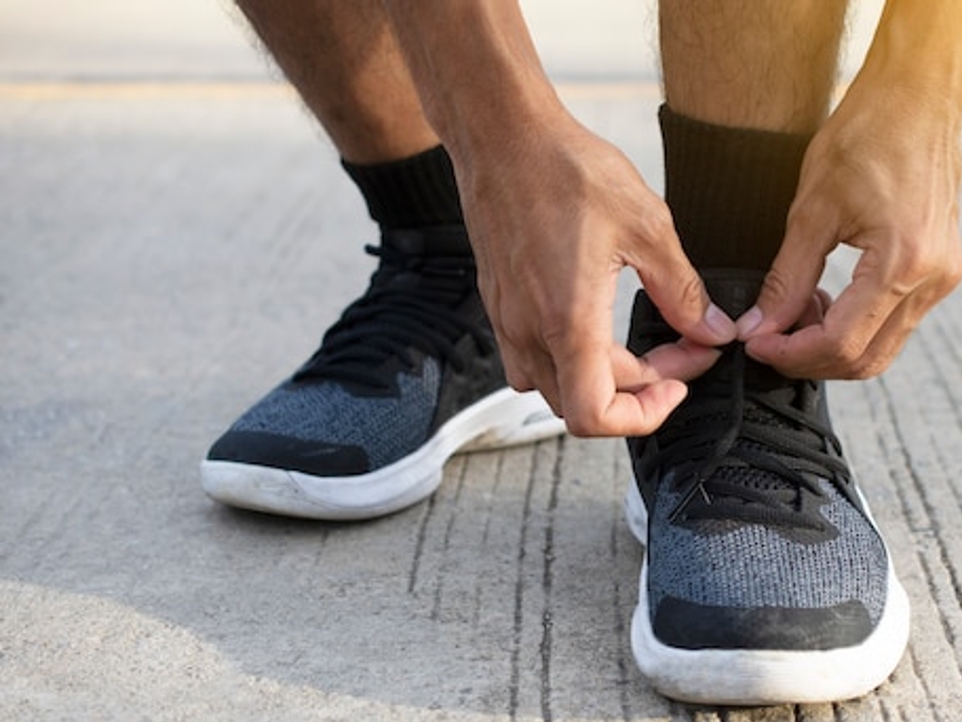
<question>How wide is the gray knit sneaker @ (754, 539) from the gripper's point of view? Answer in cm.</question>
<answer>9.7</answer>
<question>Could you tell me the width of the black sock @ (728, 188)? Answer in cm.</question>
<answer>8.4</answer>
<question>In the actual world, the black sock @ (728, 188) is how far from the gray knit sneaker @ (754, 539)? Answer in cm.</question>
<answer>16.0</answer>
<question>What depth would a depth sensor at the camera report for the black sock @ (728, 188)? Answer in cm.</question>
<answer>105.1</answer>
